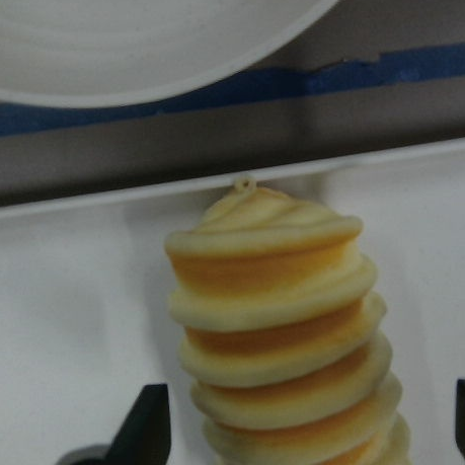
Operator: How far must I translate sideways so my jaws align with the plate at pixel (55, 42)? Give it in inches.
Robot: left: 2.9
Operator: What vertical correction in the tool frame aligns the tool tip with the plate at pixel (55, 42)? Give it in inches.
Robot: up: 4.4
